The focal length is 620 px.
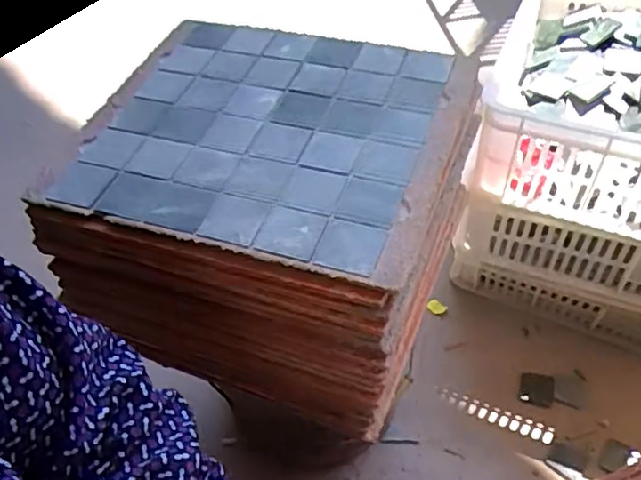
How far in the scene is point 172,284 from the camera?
0.551m

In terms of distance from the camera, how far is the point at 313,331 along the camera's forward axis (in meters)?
0.527

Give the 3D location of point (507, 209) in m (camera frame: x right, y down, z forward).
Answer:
(0.247, -0.041, 0.817)

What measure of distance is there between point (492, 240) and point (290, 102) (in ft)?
1.400

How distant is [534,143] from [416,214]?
0.293 metres

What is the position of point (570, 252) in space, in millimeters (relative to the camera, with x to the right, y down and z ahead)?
(348, 17, 860)

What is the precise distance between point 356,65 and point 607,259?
1.530ft

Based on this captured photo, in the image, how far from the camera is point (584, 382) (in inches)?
38.09

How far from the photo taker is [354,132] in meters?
0.583

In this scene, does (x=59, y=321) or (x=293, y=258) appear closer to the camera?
(x=59, y=321)

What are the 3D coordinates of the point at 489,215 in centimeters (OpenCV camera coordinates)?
(23.2, -3.4, 84.7)

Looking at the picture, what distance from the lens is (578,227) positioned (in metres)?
0.802

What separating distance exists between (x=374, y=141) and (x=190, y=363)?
0.281 m

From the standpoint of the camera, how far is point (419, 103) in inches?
23.59

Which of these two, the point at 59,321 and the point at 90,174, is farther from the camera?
the point at 90,174

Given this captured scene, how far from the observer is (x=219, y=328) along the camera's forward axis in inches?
22.38

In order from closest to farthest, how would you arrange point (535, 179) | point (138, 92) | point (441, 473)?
point (138, 92)
point (535, 179)
point (441, 473)

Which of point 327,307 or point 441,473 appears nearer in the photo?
point 327,307

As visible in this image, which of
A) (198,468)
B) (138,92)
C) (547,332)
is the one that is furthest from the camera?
(547,332)

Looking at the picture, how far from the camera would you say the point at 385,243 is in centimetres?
49.6

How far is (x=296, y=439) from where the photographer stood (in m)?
0.874

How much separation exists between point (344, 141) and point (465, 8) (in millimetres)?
808

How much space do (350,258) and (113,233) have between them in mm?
208
